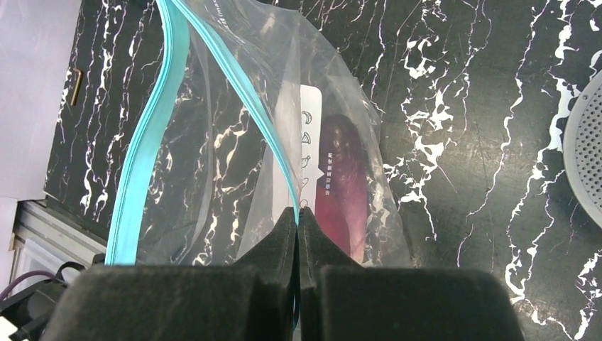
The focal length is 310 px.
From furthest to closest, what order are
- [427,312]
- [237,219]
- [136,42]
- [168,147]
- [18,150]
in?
1. [18,150]
2. [136,42]
3. [168,147]
4. [237,219]
5. [427,312]

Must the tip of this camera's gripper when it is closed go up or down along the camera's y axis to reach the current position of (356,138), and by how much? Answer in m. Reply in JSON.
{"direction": "up", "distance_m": 0.057}

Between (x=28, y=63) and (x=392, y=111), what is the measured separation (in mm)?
592

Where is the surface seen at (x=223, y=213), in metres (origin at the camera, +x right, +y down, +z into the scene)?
(-0.101, 0.052, 0.400)

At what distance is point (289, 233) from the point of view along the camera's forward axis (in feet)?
0.357

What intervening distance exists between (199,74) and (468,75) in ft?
1.067

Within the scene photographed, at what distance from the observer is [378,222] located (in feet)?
1.064

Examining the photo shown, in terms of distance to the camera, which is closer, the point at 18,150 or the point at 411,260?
the point at 411,260

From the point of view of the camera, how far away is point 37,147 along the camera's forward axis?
55.5 centimetres

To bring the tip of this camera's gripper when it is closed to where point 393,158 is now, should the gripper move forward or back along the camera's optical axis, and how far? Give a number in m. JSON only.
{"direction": "forward", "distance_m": 0.172}

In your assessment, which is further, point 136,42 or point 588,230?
point 136,42

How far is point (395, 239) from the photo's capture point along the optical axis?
31.8 cm

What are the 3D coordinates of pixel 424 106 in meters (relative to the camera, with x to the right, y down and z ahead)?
(0.124, -0.068, 0.311)

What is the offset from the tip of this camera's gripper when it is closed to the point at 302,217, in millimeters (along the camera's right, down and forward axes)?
(2, -1, -21)

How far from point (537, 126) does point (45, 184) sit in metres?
0.739

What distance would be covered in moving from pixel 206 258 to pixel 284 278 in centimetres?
37.2

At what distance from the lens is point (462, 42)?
29.8 cm

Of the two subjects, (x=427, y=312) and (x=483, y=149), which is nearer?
(x=427, y=312)

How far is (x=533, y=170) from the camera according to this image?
0.900 ft

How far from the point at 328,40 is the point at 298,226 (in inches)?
11.51

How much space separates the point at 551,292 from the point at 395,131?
0.653ft

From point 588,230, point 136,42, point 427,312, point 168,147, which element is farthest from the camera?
point 136,42

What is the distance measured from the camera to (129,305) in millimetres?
32

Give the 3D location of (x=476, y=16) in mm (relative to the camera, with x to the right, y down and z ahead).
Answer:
(169, -152, 294)

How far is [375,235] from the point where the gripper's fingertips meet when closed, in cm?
19.9

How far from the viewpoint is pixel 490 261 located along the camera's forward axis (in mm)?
285

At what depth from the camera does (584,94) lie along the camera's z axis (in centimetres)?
25.9
